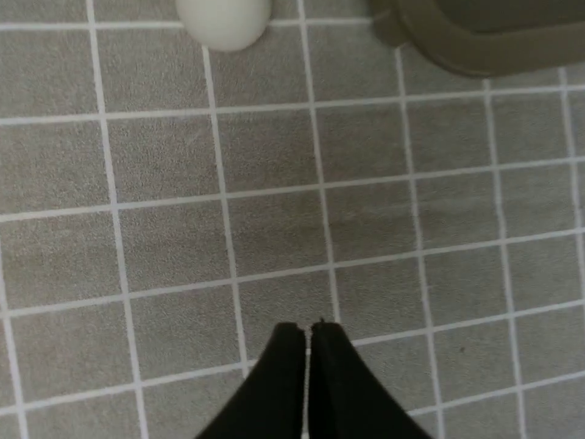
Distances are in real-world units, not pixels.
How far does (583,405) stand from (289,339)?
10.78 inches

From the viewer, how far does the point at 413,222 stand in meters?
0.28

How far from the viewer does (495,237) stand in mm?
291

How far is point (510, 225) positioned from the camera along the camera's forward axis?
0.29m

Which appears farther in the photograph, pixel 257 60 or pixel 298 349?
pixel 257 60

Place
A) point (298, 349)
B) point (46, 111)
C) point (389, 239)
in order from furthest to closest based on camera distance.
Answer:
1. point (389, 239)
2. point (46, 111)
3. point (298, 349)

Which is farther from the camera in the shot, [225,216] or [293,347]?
[225,216]

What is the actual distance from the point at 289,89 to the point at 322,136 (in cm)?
2.7

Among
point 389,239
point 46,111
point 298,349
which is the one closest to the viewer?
point 298,349

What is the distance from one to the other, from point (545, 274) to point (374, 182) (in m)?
0.11

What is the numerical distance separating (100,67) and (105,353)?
0.13 m

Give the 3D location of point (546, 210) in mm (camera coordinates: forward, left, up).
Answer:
(300, -138, 5)

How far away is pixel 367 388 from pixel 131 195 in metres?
0.18

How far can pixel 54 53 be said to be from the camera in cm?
24.0

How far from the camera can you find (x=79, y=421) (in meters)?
0.24

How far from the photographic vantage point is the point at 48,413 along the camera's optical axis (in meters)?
0.24

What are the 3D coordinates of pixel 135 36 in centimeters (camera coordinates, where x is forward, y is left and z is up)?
(24.9, 7.0, 8.2)

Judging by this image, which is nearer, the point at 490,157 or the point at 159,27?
the point at 159,27

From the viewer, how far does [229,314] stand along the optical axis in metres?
0.26

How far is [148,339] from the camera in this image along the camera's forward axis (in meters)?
0.25

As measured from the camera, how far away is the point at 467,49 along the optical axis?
0.20 meters

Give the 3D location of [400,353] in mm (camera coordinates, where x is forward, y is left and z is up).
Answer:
(279, -55, -68)
